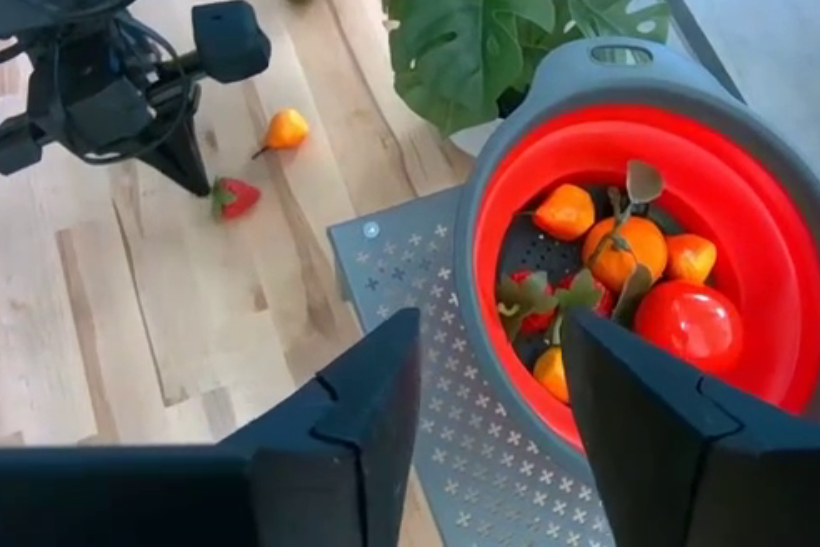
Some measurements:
Numbering them 1 and 2 from the right in this photo, which gets number 1, the red strawberry @ (234, 195) or the small orange fruit @ (694, 252)?
A: the red strawberry
B: the small orange fruit
Answer: B: the small orange fruit
To lose sight of the small orange fruit @ (694, 252) as quickly as possible by panning, which way should the camera go, left or right?
A: left
B: right
Answer: A: left
